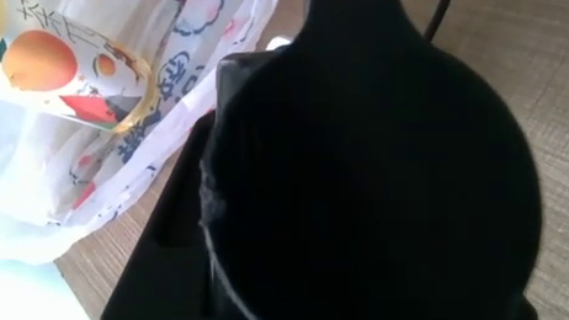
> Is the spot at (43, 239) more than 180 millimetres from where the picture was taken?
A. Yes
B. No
A. Yes
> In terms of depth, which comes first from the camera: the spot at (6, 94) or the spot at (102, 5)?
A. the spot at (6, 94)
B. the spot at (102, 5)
A. the spot at (6, 94)
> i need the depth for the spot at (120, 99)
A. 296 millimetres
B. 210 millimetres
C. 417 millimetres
A. 296 millimetres
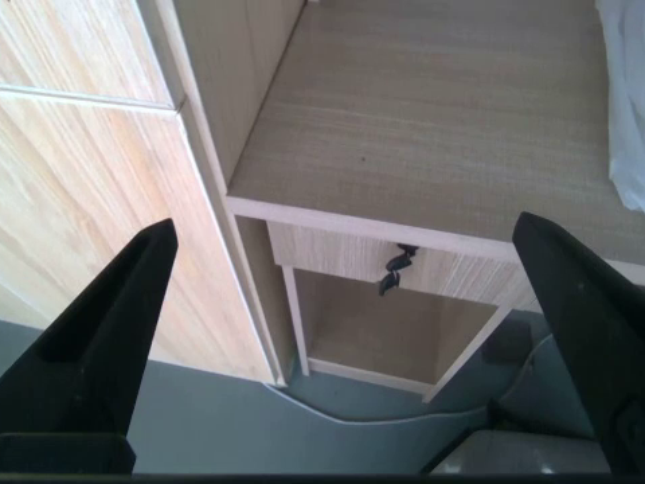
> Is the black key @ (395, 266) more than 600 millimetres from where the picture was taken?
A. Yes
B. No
B. No
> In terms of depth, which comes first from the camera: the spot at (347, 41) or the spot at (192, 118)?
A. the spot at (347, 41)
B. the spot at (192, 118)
B. the spot at (192, 118)
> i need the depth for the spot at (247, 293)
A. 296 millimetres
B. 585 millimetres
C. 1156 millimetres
B. 585 millimetres
